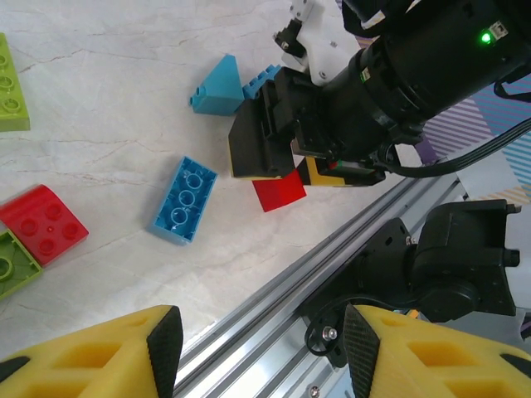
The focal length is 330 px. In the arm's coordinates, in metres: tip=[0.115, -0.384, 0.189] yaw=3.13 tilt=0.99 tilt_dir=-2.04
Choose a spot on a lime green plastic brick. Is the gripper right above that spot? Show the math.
Lime green plastic brick: at (19, 269)
Spot straight below the gripper: (125, 329)
Error right in the picture ≈ -0.067 m
Error up in the picture ≈ 0.032 m
Picture right, in the arm's axes = (cos(yaw), sin(yaw)) = (cos(3.13), sin(3.13)) = (-1.000, 0.012)
Picture up, in the arm's axes = (-sin(yaw), cos(yaw)) = (-0.012, -1.000)
Move = error right × picture right + error up × picture up = -0.067 × (-1.000, 0.012) + 0.032 × (-0.012, -1.000) = (0.067, -0.033) m
Target = tip + move = (0.115, -0.384) + (0.067, -0.033) = (0.182, -0.417) m
Length of the move = √(0.067² + (-0.033)²) = 0.075 m
Lined up (within 0.02 m)? 0.075 ≥ 0.02, so no
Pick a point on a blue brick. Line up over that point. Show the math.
Blue brick: at (181, 209)
Spot straight below the gripper: (125, 329)
Error right in the picture ≈ 0.023 m
Error up in the picture ≈ 0.084 m
Picture right, in the arm's axes = (cos(yaw), sin(yaw)) = (cos(3.13), sin(3.13)) = (-1.000, 0.012)
Picture up, in the arm's axes = (-sin(yaw), cos(yaw)) = (-0.012, -1.000)
Move = error right × picture right + error up × picture up = 0.023 × (-1.000, 0.012) + 0.084 × (-0.012, -1.000) = (-0.024, -0.084) m
Target = tip + move = (0.115, -0.384) + (-0.024, -0.084) = (0.091, -0.468) m
Length of the move = √((-0.024)² + (-0.084)²) = 0.087 m
Lined up before moving (within 0.02 m)? 0.087 ≥ 0.02, so no
